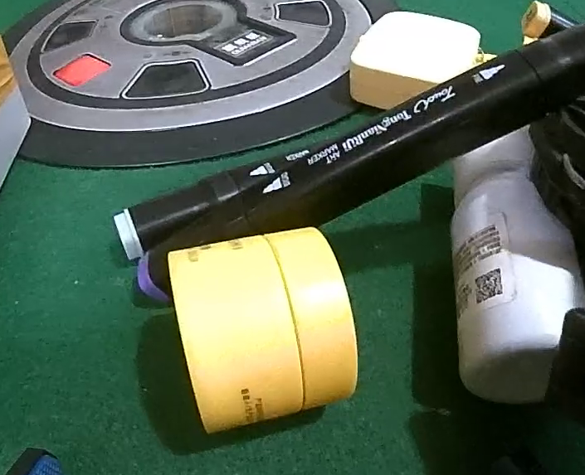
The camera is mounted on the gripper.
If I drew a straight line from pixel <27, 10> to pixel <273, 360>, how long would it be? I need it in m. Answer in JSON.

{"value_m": 0.305}

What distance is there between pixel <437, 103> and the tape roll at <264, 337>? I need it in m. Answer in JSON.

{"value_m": 0.062}

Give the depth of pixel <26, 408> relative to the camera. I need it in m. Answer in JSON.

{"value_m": 0.113}

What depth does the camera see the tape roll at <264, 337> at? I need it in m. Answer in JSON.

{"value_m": 0.088}

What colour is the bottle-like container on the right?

It is white.

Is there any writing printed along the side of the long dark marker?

Yes, there is white lettering printed along it.

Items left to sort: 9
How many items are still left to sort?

9 items

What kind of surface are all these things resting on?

They are resting on a green, felt-like surface.

